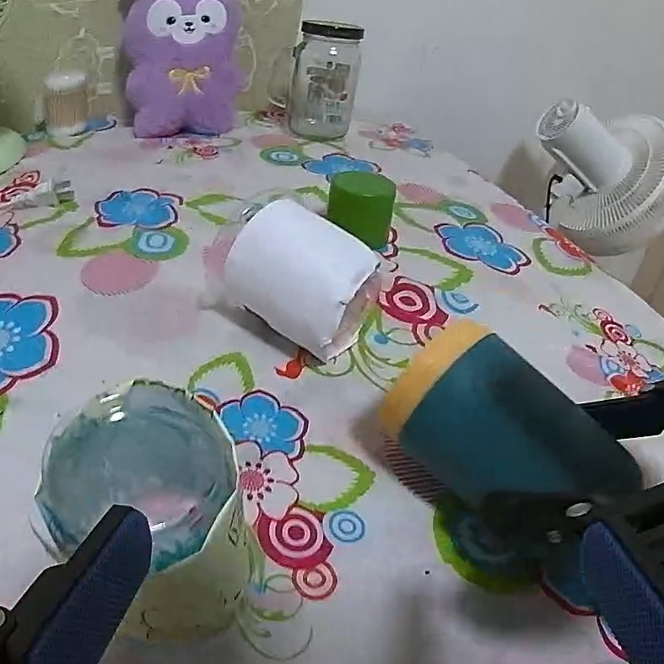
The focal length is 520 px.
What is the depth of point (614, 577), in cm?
9.1
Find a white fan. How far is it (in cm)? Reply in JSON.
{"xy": [620, 179], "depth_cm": 75.8}
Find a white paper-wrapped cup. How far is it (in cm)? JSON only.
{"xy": [304, 280], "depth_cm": 25.0}
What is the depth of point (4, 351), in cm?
24.3
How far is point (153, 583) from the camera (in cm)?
12.0
